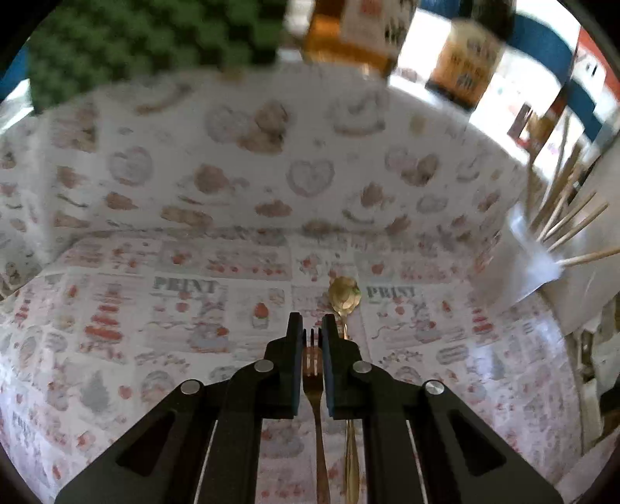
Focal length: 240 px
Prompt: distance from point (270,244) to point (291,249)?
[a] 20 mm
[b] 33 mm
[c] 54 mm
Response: [a] 20 mm

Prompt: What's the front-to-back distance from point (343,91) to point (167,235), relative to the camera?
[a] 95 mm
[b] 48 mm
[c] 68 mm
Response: [c] 68 mm

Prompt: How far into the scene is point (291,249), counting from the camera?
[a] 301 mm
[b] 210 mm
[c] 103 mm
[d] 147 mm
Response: [b] 210 mm

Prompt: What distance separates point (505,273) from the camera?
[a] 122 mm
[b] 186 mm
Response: [b] 186 mm

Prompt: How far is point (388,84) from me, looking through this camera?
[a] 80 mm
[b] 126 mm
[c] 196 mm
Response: [b] 126 mm

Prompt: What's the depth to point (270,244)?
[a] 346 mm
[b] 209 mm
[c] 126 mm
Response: [b] 209 mm

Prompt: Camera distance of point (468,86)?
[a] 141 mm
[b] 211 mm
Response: [a] 141 mm

